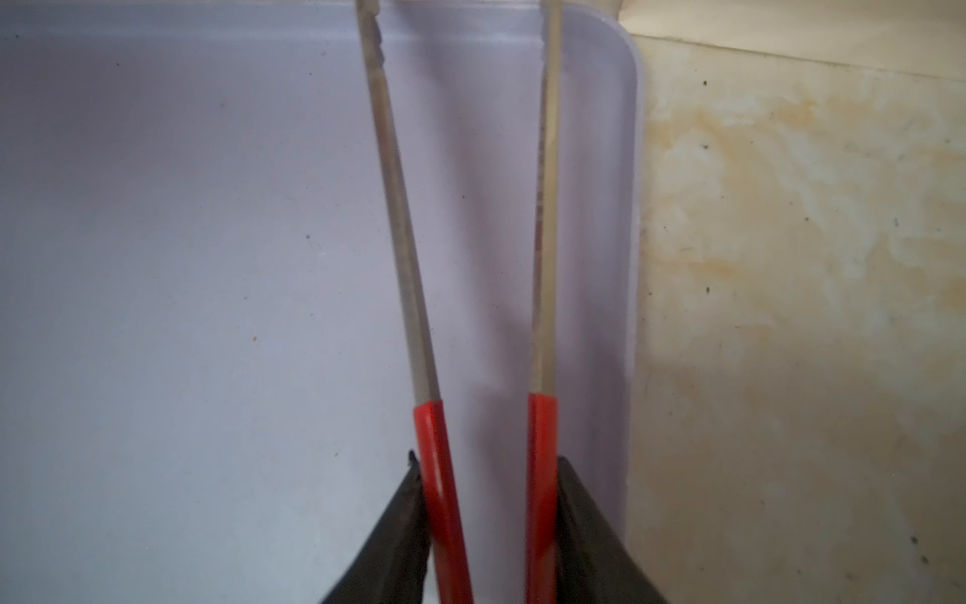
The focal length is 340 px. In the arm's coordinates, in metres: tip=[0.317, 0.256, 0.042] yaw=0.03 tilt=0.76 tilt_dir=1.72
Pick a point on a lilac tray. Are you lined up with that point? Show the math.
Lilac tray: at (206, 405)
Where the gripper would land, going straight down: (494, 469)
Error right in the picture: about -0.112 m
Error up in the picture: about 0.020 m
Picture right, in the arm's axes = (cos(yaw), sin(yaw)) = (cos(0.03), sin(0.03)) = (1.000, 0.030)
Picture up, in the arm's axes = (-sin(yaw), cos(yaw)) = (-0.030, 1.000)
Move = error right * picture right + error up * picture up = -0.112 * (1.000, 0.030) + 0.020 * (-0.030, 1.000) = (-0.113, 0.017) m
Target = tip + move = (0.317, 0.256) + (-0.113, 0.017) = (0.204, 0.273) m
Length of the move = sqrt((-0.113)^2 + 0.017^2) = 0.114 m
Lined up (within 0.02 m)? 0.114 >= 0.02, so no
